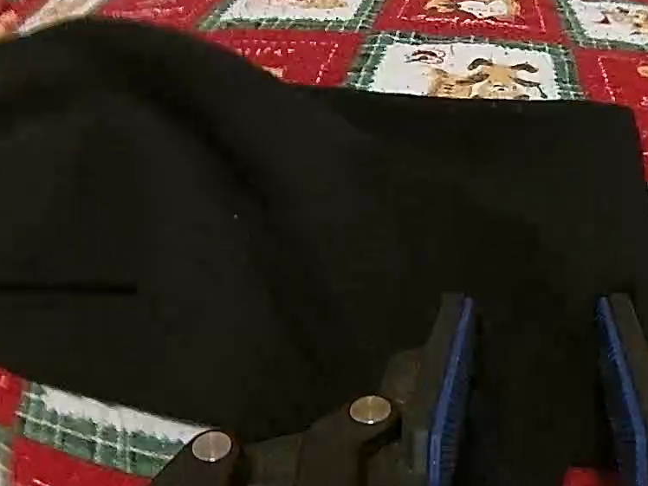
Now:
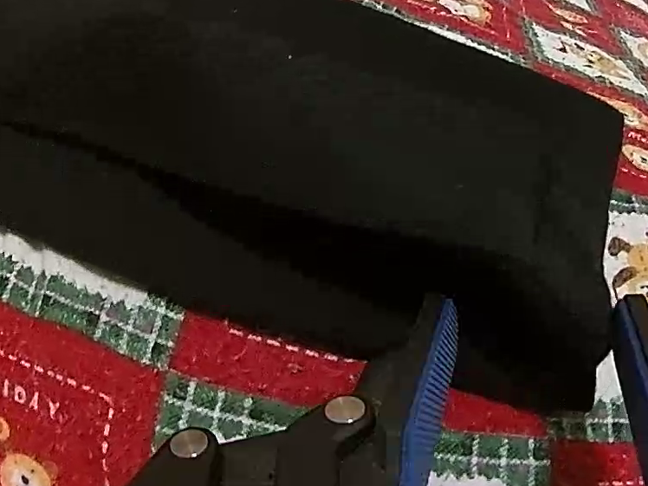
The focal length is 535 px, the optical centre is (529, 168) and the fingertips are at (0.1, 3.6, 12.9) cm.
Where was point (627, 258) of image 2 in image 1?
out of view
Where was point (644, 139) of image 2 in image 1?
out of view
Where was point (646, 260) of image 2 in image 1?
out of view
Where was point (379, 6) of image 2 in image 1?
[395, 37]
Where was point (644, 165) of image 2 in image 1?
out of view
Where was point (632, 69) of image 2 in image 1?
out of view
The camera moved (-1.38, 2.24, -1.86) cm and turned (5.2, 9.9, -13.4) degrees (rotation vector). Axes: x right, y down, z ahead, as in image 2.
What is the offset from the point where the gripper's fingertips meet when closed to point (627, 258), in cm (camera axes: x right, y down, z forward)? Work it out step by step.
In image 1: out of view, so can't triangulate
Depth ≈ 18.0 cm
Right of the camera = (x - centre x) × depth / focal length = (627 - 529) × 18.0 / 535 = 3.3 cm
Down from the camera = (y - centre y) × depth / focal length = (258 - 168) × 18.0 / 535 = 3.0 cm
From the fingertips = (right, down, depth) - fingertips = (3.3, 3.0, 18.0) - (0.1, 3.6, 12.9) = (3.2, -0.6, 5.1) cm
Between the fingers? no
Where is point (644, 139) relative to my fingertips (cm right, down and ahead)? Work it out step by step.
In image 1: out of view, so can't triangulate
Depth ≈ 25.0 cm
Right of the camera = (x - centre x) × depth / focal length = (644 - 529) × 25.0 / 535 = 5.4 cm
Down from the camera = (y - centre y) × depth / focal length = (139 - 168) × 25.0 / 535 = -1.4 cm
From the fingertips = (right, down, depth) - fingertips = (5.4, -1.4, 25.0) - (0.1, 3.6, 12.9) = (5.3, -5.0, 12.1) cm
Between the fingers? no
